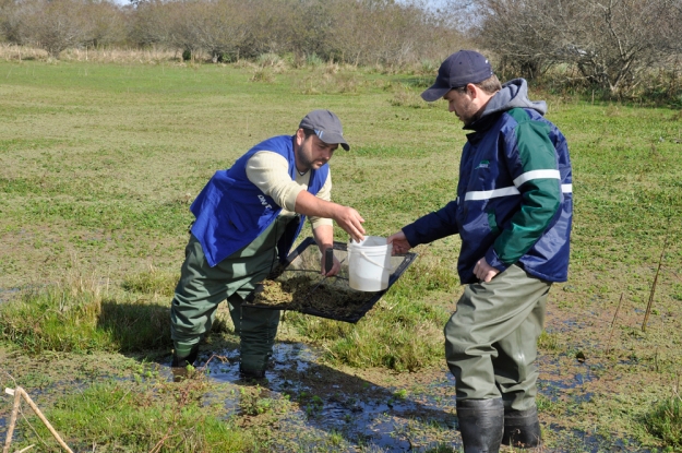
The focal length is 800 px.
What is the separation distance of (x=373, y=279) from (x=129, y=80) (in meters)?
27.4

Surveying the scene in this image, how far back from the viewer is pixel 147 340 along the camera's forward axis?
223 inches

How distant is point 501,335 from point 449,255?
452cm

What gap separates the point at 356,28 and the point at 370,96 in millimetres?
24616

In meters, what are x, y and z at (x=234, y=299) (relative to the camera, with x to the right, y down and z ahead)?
(-0.70, 0.48, 5.23)

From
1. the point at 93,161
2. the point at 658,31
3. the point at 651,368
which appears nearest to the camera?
the point at 651,368

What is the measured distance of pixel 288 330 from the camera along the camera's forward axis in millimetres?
6180

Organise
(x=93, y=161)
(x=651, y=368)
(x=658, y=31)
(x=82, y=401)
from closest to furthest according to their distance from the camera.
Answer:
1. (x=82, y=401)
2. (x=651, y=368)
3. (x=93, y=161)
4. (x=658, y=31)

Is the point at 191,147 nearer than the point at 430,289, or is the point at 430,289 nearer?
the point at 430,289

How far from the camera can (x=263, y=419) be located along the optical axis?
4664 millimetres

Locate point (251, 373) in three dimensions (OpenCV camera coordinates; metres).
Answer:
(-0.59, 0.97, 5.25)

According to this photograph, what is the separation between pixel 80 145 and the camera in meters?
14.3

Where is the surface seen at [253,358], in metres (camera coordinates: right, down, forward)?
(-0.57, 0.86, 5.20)

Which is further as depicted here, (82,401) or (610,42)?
(610,42)

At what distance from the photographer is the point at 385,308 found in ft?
20.9

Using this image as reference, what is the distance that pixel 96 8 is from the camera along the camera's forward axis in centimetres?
6419

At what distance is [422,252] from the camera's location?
8055 millimetres

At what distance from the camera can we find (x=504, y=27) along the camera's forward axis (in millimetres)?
28094

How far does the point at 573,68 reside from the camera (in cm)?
2661

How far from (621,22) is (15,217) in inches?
775

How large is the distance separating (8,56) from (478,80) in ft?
130

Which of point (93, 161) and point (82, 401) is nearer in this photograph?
point (82, 401)

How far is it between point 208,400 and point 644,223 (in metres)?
6.32
